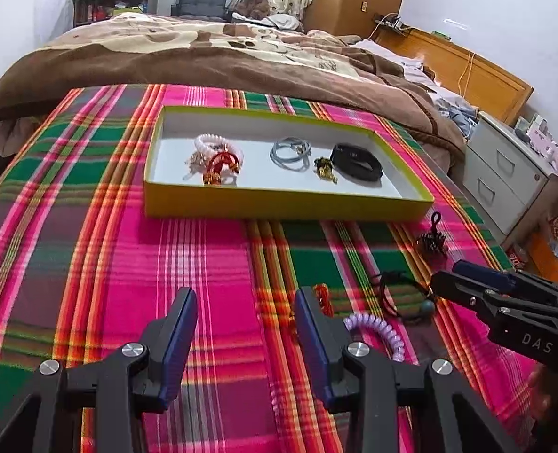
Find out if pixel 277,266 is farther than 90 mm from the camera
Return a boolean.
True
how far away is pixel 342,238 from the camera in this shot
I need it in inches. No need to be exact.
10 in
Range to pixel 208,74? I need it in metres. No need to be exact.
0.68 m
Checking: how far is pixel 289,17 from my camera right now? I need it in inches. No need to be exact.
88 in
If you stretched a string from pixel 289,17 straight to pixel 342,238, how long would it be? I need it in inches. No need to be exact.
111 in
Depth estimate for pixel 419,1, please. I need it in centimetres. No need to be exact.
154 cm
